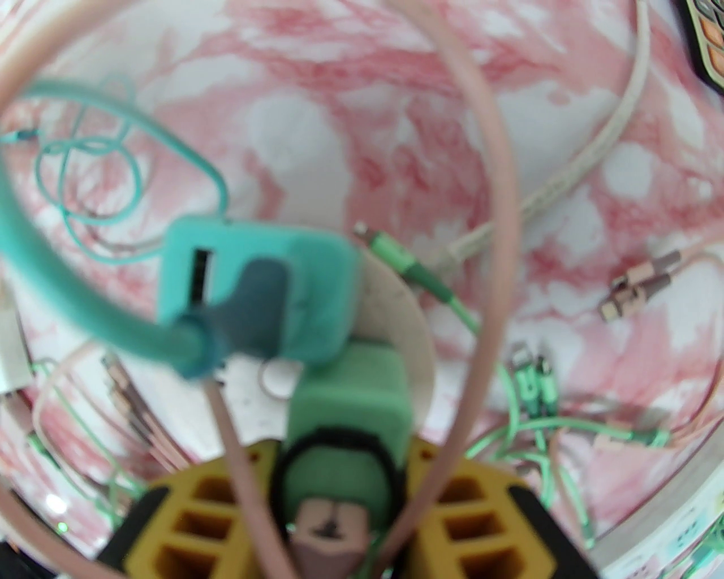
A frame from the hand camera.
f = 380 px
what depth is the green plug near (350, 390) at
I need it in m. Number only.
0.071
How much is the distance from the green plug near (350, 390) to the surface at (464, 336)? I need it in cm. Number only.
8.1
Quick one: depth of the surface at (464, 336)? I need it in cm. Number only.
13.8
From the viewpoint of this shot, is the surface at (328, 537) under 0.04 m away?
no
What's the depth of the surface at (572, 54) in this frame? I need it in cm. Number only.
11.3
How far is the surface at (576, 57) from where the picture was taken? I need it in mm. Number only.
113
